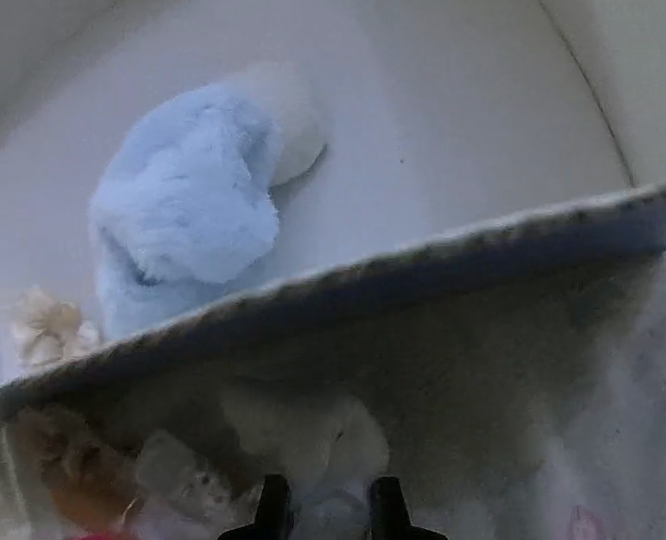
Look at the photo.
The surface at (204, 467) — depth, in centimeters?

Its depth is about 15.1 cm.

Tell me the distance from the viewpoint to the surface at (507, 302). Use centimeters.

I'd estimate 13.9 cm.

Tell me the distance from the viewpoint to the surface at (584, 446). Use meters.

Approximately 0.115 m.

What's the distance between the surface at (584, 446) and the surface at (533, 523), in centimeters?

Somewhere around 2.6 cm.

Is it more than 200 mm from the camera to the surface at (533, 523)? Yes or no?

no

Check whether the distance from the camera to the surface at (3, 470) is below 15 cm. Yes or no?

no

